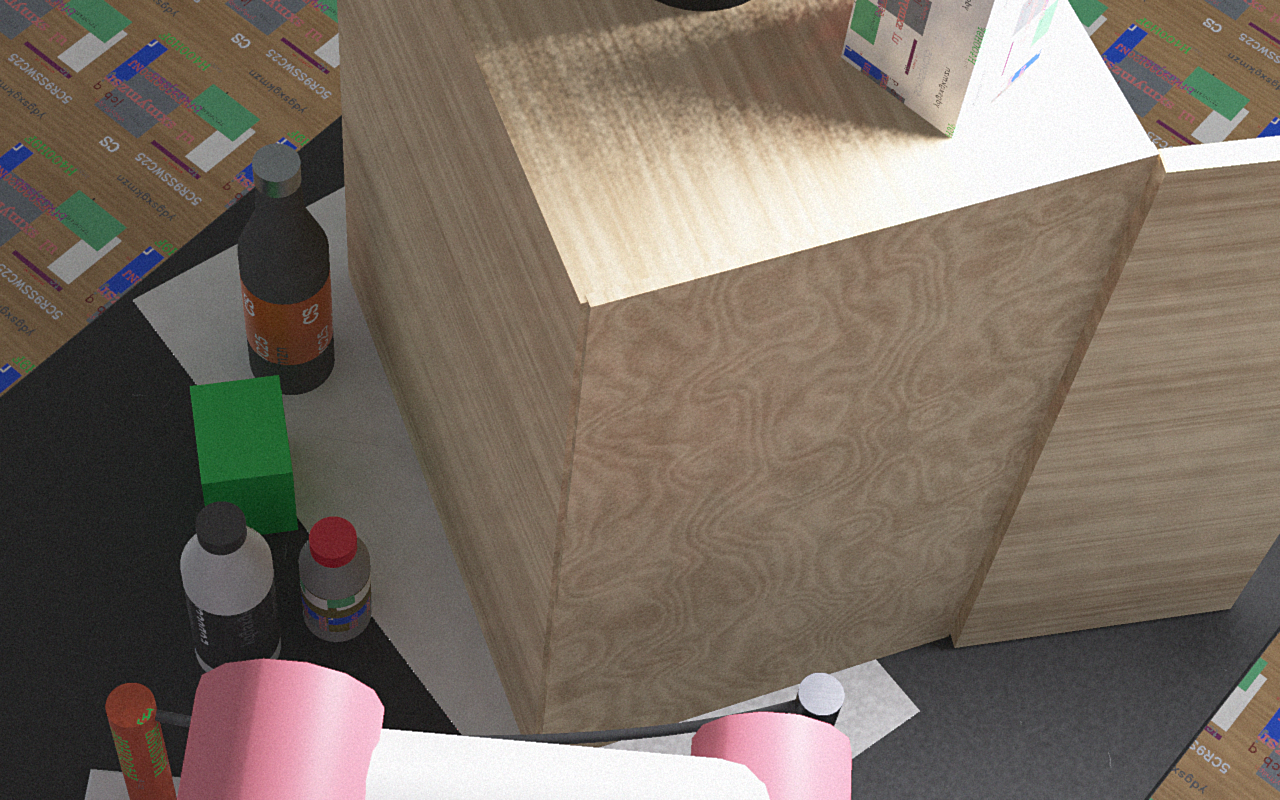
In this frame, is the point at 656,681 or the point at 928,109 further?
the point at 656,681

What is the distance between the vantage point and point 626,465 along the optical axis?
123.8cm

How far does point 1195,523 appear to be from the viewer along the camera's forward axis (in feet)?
4.983

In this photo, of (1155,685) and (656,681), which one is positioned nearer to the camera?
(656,681)

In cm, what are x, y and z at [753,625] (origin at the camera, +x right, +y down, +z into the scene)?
(7.0, 14.0, 148.3)

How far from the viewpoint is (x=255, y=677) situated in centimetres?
92.7

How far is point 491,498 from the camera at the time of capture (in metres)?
1.436

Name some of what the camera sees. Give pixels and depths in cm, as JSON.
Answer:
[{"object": "block", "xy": [246, 450], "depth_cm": 156.5}]

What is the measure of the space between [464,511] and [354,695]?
602mm

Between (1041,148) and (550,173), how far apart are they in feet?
0.786

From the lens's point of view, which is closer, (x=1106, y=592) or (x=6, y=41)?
(x=1106, y=592)

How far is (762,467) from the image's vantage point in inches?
51.15

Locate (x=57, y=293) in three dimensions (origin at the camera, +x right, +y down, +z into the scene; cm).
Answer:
(-68.2, -12.5, 280.4)

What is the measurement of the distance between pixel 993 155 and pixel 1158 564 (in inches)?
19.42

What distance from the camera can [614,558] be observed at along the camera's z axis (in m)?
1.328

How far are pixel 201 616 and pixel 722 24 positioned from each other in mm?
543

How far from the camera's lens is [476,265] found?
4.245 ft

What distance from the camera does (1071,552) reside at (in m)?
1.521
